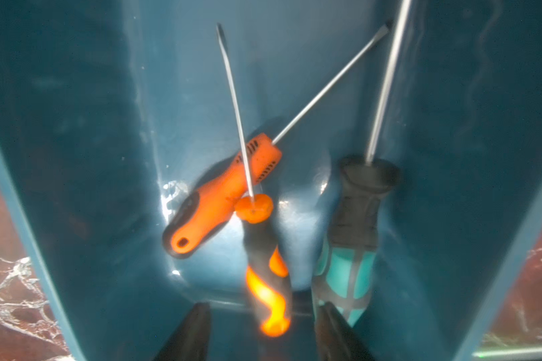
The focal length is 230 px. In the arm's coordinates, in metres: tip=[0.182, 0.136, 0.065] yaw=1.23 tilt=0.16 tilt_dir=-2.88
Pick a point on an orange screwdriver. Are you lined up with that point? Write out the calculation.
Orange screwdriver: pixel (268, 275)
Where the gripper would land: (269, 260)
Error right in the picture ≈ 0.000 m
Error up in the picture ≈ -0.009 m
Picture right, in the arm's axes = (cos(yaw), sin(yaw)) = (cos(1.23), sin(1.23)) = (0.334, 0.942)
Picture up, in the arm's axes = (-sin(yaw), cos(yaw)) = (-0.942, 0.334)
Move = error right × picture right + error up × picture up = 0.000 × (0.334, 0.942) + (-0.009) × (-0.942, 0.334) = (0.008, -0.003) m
New position = tip + move = (0.182, 0.136) + (0.008, -0.003) = (0.190, 0.133) m
Length of the move = √(0.008² + (-0.003)²) = 0.009 m
Lined up (within 0.02 m)? 0.009 < 0.02, so yes
